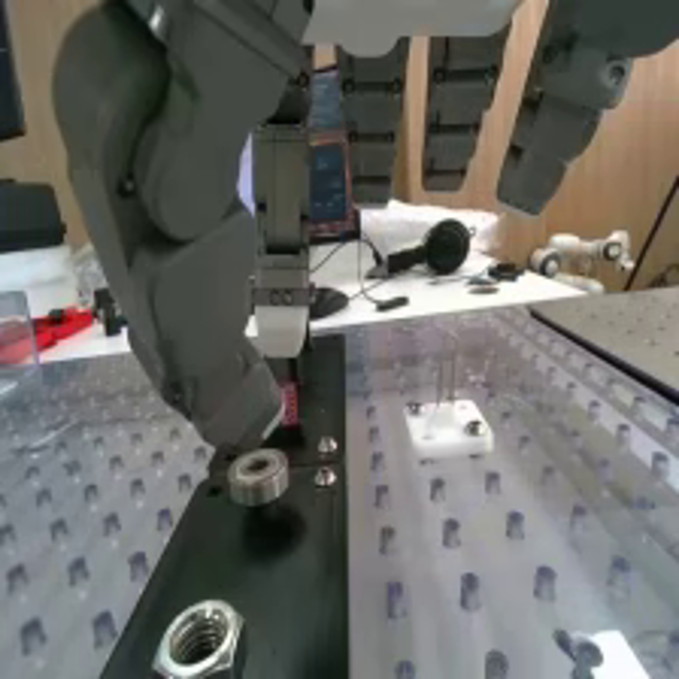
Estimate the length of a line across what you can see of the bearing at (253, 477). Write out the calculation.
Physical span ~ 2.2 cm
Opposite edges: (228, 477), (286, 477)
Apparent span = 286 - 228 = 58 px
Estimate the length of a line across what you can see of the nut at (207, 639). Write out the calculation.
Physical span ~ 1.8 cm
Opposite edges: (162, 639), (240, 639)
Apparent span = 240 - 162 = 78 px
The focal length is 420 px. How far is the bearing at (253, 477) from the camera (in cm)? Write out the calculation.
Distance from the camera = focal length * physical span / apparent span = 420 * 2.2 / 58 = 15.9 cm
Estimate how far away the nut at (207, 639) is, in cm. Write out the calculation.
Distance from the camera = focal length * physical span / apparent span = 420 * 1.8 / 78 = 9.7 cm
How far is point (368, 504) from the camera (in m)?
0.177
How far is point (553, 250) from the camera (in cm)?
235.9
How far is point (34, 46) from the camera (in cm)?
244.4
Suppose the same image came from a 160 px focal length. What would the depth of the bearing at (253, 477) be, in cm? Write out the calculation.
Distance from the camera = focal length * physical span / apparent span = 160 * 2.2 / 58 = 6.1 cm
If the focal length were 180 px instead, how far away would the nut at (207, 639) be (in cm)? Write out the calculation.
Distance from the camera = focal length * physical span / apparent span = 180 * 1.8 / 78 = 4.2 cm
